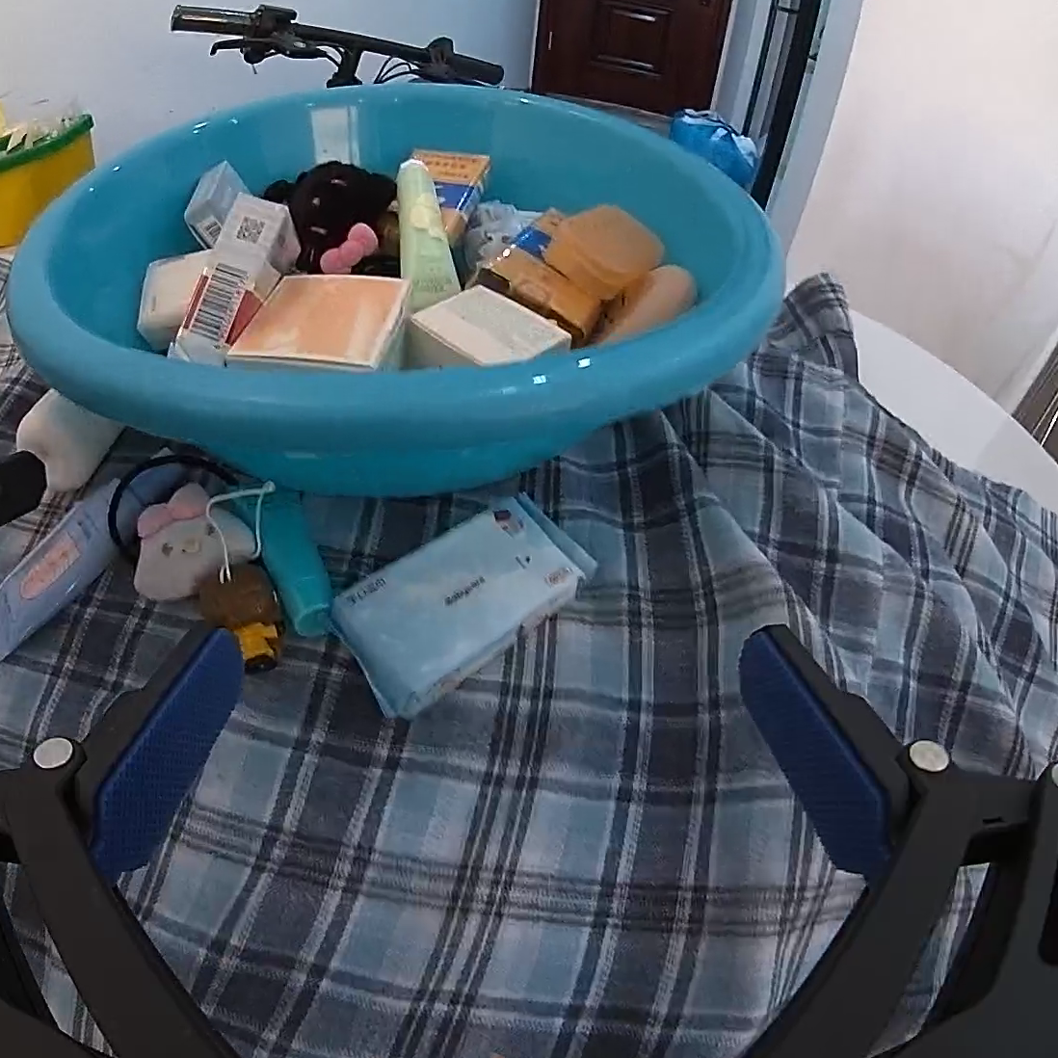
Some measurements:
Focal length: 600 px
If the tissue pack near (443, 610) and the plush keychain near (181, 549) were both pushed leftward across the camera's view, which of the plush keychain or the tissue pack would be in the lead? Format: JSON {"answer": "the plush keychain"}
Were the yellow-green container near (64, 157) exchanged with an item placed at the very middle of the picture, in which direction, right or left, would the yellow-green container near (64, 157) be carried? Format: JSON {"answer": "right"}
Suppose a robot labels objects in order along a horizontal pass, and the plush keychain gets a later label than the tissue pack. Did it start at the left or right? Format: JSON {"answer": "right"}
Which way should the camera pan to push the yellow-green container near (64, 157) further from the centre of the view, left or right? Format: JSON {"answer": "right"}
